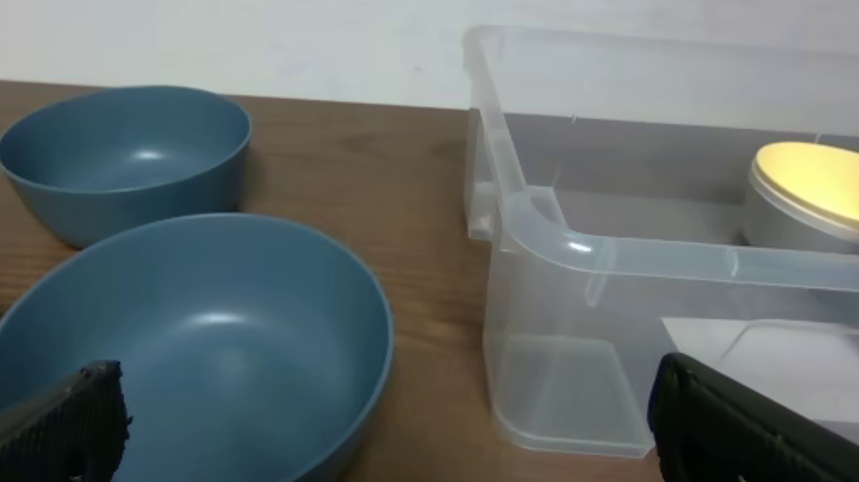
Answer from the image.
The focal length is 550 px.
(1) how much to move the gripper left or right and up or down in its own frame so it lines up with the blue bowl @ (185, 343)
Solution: 107 mm left and 139 mm down
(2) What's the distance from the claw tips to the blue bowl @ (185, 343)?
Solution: approximately 242 mm
